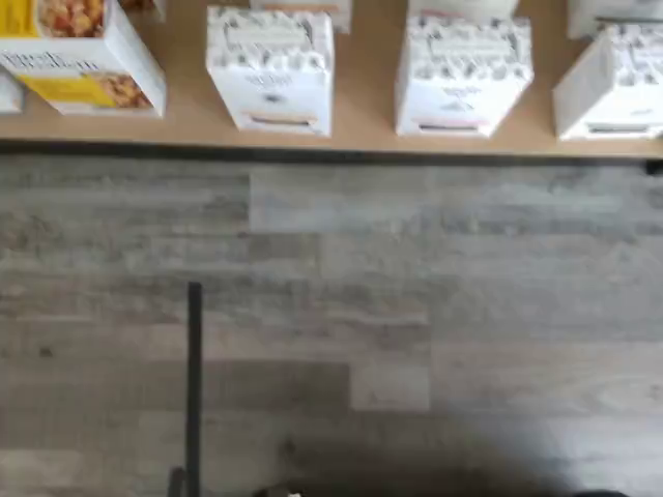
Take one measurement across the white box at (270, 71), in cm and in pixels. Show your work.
Real size ~ 12.4 cm
Opposite edges: (207, 68), (332, 74)
Apparent size = sqrt((332 - 207)**2 + (74 - 68)**2) = 125 px
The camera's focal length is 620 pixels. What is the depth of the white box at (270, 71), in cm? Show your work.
Depth = focal length * real size / apparent size = 620 * 12.4 / 125 = 61.5 cm
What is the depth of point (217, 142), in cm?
79.5
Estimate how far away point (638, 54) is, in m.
0.621
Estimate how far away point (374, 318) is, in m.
0.837
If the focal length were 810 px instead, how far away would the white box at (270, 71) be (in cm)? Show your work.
Depth = focal length * real size / apparent size = 810 * 12.4 / 125 = 80.4 cm
